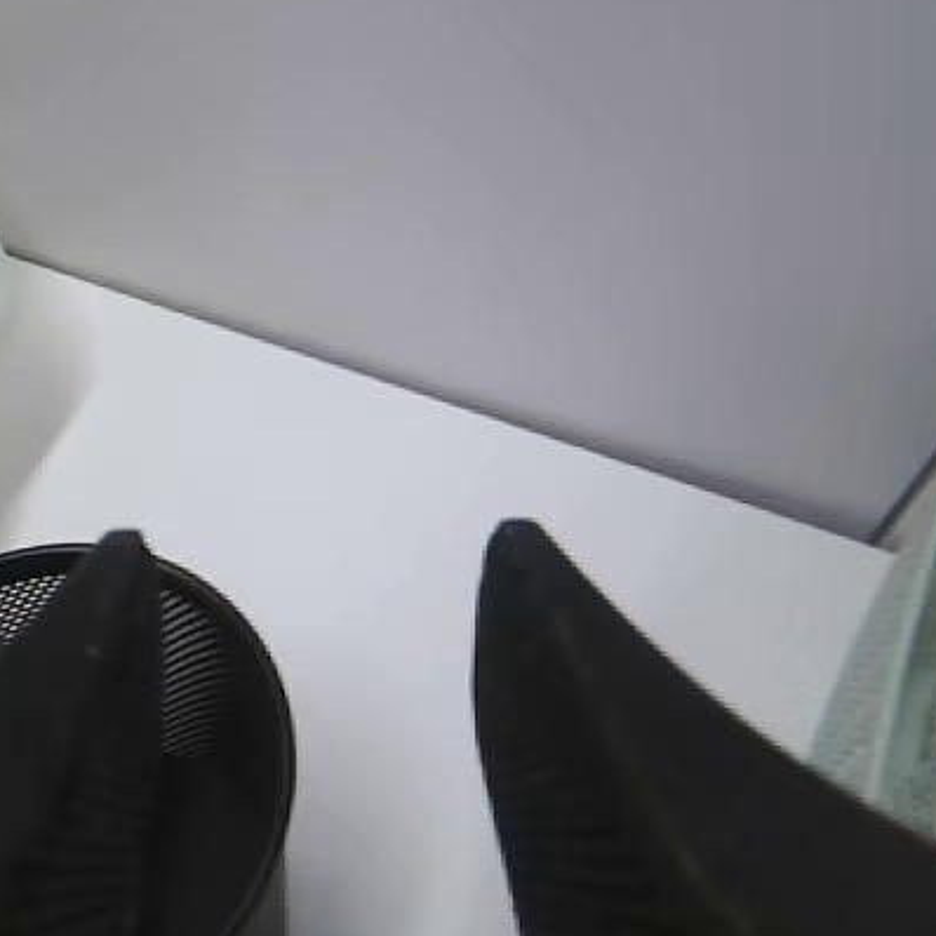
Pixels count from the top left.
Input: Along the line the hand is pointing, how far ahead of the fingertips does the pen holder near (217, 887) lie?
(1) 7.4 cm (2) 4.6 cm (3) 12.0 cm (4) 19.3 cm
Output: 1
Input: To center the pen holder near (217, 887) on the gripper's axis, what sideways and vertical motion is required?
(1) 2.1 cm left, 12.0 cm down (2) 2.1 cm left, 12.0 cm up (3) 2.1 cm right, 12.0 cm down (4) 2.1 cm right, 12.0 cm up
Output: 1
